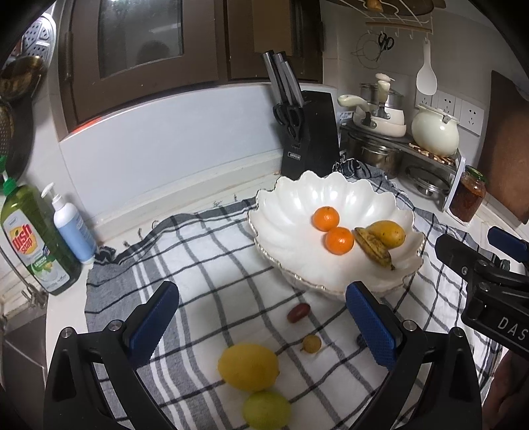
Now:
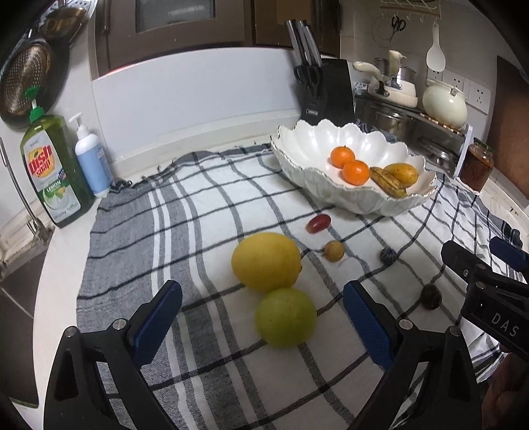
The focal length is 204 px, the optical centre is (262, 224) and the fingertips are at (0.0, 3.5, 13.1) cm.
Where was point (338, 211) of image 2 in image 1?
[319, 291]
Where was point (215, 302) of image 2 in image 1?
[209, 393]
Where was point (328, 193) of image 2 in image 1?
[306, 290]
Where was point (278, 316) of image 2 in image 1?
[258, 419]
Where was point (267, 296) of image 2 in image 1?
[250, 399]
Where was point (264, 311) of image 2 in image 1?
[247, 414]
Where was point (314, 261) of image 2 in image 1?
[292, 356]
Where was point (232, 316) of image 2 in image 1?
[225, 404]
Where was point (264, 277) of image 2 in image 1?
[246, 386]
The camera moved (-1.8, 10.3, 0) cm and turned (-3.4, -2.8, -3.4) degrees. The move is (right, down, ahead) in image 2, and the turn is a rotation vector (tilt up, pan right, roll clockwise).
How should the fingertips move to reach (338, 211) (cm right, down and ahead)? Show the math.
In image 1: (319, 291)
Lens distortion: too large to triangulate
Depth ~ 27.3 cm
Right of the camera ~ 10.8 cm
Down from the camera ~ -1.9 cm
From the fingertips = (right, down, depth) - fingertips = (10.8, -1.9, 27.3) - (0.0, 3.5, 13.1) = (10.8, -5.4, 14.2) cm
Between the fingers? no
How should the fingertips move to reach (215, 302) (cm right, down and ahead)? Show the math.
In image 1: (209, 393)
Lens distortion: too large to triangulate
Depth ~ 18.0 cm
Right of the camera ~ -4.5 cm
Down from the camera ~ 7.4 cm
From the fingertips = (right, down, depth) - fingertips = (-4.5, 7.4, 18.0) - (0.0, 3.5, 13.1) = (-4.5, 3.9, 4.9) cm
Between the fingers? no
